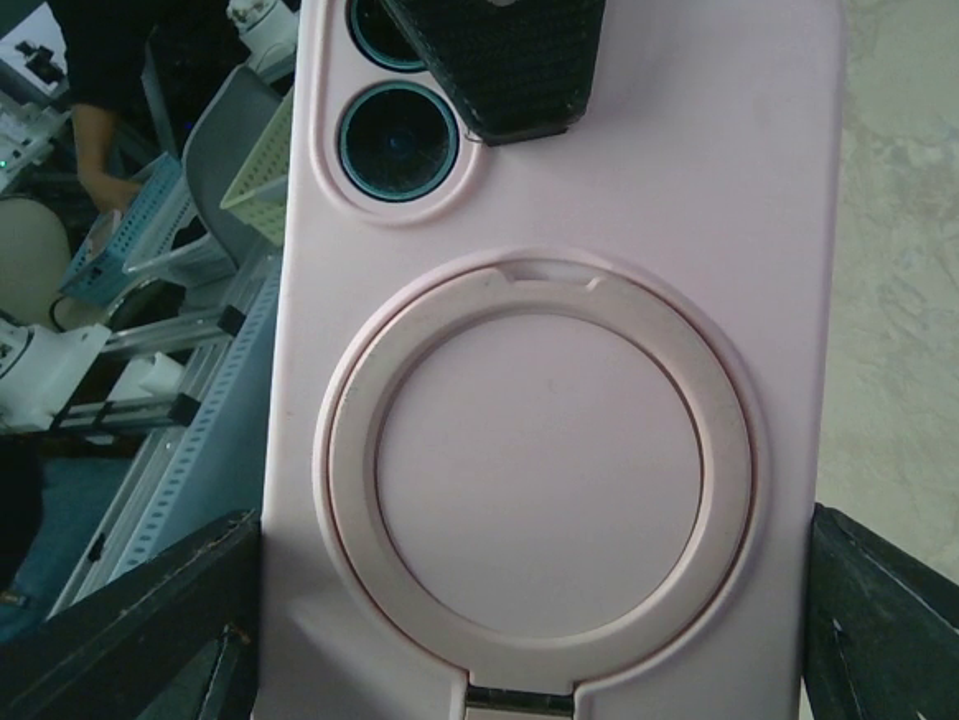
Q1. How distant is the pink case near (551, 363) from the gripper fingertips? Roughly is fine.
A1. 0.03 m.

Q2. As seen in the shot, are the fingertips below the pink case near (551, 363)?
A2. Yes.

